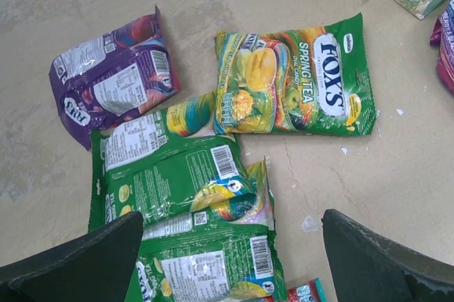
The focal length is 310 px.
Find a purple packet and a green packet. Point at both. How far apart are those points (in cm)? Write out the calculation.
Purple packet: pixel (116, 75), depth ≈ 34.4 cm
Green packet: pixel (299, 80), depth ≈ 30.7 cm
Gap in the image plane ≈ 20.2 cm
Depth gap = 34.4 − 30.7 = 3.7 cm
Distance = √(gap in the image plane² + depth gap²) = √(20.2² + 3.7²) = 20.5 cm
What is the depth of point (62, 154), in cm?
36.4
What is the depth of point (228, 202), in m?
0.288
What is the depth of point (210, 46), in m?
0.370
